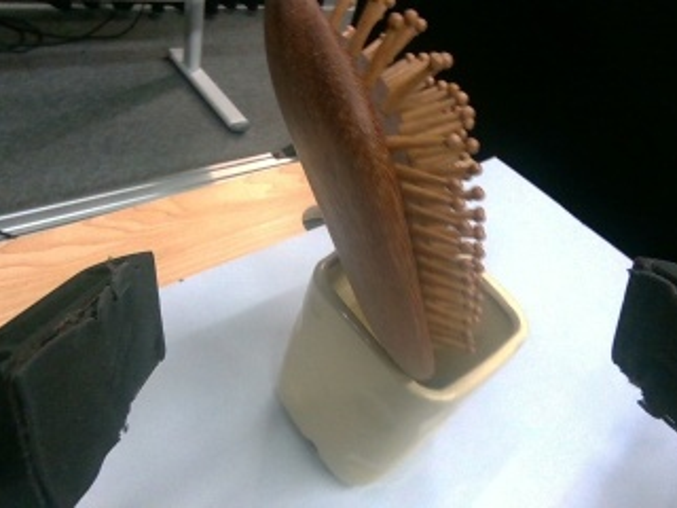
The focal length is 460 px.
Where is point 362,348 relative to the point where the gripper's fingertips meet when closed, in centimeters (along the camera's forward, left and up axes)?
(6.6, 0.2, -3.0)

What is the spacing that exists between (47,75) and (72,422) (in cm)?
174.7

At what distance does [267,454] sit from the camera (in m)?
0.245

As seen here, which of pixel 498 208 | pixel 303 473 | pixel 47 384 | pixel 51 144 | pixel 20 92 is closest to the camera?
pixel 47 384

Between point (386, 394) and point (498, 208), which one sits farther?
point (498, 208)

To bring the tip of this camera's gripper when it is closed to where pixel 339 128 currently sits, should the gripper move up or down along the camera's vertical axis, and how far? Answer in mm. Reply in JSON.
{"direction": "up", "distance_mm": 37}

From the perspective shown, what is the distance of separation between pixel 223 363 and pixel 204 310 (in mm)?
40

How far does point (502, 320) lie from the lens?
8.41 inches

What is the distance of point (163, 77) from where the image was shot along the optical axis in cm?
160.7

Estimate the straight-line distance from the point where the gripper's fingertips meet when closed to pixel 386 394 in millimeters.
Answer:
82

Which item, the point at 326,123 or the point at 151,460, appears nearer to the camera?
the point at 326,123

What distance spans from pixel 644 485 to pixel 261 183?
0.372m

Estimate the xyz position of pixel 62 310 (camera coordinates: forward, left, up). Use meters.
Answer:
(0.066, 0.040, -0.008)

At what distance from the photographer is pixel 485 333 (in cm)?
21.8

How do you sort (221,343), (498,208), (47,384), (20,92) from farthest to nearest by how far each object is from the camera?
1. (20,92)
2. (498,208)
3. (221,343)
4. (47,384)

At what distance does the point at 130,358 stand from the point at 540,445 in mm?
293

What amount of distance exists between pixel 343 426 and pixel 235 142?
1.367m

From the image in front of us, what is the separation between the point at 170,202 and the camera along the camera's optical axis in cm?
38.0

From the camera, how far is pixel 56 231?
329 mm

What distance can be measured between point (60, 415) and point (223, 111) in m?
1.549

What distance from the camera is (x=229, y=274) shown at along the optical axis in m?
0.320

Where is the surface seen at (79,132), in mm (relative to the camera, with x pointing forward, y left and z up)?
(1316, 745, 350)

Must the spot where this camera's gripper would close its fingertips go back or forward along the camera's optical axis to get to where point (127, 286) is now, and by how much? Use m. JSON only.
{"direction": "back", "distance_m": 0.034}

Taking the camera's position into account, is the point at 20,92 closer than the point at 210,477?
No

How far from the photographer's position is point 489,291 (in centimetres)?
21.7

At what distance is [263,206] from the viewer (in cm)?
40.7

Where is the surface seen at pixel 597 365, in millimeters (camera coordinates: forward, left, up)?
(356, -204, -87)
